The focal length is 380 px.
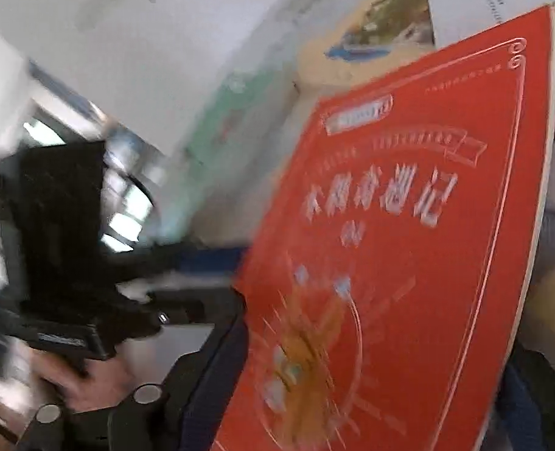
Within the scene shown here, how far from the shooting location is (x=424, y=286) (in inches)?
3.97

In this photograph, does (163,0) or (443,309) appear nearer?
(443,309)

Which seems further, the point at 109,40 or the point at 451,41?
the point at 109,40

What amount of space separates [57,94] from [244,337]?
2557 millimetres

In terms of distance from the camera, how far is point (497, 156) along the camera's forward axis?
93mm

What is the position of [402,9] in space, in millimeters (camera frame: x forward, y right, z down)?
(218, 80, -150)

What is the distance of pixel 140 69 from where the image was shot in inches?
55.69

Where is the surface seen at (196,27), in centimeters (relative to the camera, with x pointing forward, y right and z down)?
(143.4, -38.2, -83.7)

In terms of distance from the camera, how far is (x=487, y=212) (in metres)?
0.091

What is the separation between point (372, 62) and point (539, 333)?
0.183 meters

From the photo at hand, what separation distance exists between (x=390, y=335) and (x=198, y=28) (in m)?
1.639

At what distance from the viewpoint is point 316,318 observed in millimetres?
136

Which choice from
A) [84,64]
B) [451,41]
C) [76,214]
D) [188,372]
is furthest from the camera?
[84,64]

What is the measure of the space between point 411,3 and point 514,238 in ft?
0.682

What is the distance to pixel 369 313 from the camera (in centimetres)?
11.5

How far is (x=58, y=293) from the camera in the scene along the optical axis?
0.599ft

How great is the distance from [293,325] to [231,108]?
24.5 centimetres

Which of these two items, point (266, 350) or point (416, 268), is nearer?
point (416, 268)

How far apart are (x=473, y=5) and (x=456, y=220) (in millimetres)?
133

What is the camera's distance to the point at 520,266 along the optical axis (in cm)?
7.7

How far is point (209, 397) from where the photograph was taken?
86 mm

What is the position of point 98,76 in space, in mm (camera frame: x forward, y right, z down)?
(1356, -778, -599)

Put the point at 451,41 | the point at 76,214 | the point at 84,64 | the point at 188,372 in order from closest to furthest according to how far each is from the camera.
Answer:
the point at 188,372 < the point at 451,41 < the point at 76,214 < the point at 84,64
